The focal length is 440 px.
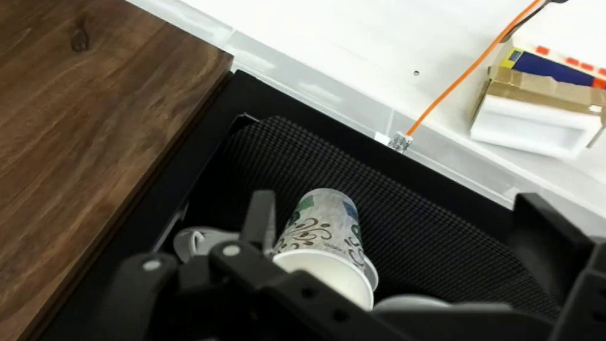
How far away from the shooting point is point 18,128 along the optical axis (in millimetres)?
294

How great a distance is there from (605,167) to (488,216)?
0.889m

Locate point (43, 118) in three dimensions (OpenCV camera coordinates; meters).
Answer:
(-0.178, -0.035, 0.304)

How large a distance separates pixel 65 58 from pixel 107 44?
3.6cm

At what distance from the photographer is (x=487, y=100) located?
927 mm

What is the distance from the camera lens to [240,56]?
0.947 m

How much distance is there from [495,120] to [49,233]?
91.2cm

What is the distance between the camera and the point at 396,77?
1.078 m

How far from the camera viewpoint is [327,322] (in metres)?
0.083

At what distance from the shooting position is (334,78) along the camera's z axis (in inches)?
39.83

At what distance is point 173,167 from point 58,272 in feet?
0.344

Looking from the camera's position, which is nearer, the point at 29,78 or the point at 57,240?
the point at 57,240

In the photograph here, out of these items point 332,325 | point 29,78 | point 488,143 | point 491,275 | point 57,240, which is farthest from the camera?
point 488,143

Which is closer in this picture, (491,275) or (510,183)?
(491,275)

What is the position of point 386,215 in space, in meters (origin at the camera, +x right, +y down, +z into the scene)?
(0.079, 0.043, 0.421)

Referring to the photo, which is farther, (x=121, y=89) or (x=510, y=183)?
(x=510, y=183)

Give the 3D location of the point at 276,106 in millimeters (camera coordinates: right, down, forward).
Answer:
(-24, -58, 401)

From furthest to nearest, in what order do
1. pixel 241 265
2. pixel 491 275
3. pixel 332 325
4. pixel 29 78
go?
1. pixel 491 275
2. pixel 29 78
3. pixel 241 265
4. pixel 332 325

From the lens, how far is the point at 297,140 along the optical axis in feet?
1.256

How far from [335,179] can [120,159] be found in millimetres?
185

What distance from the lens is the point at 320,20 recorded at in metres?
1.025

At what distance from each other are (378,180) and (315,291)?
0.305 meters

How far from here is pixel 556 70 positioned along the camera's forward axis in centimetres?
90.3
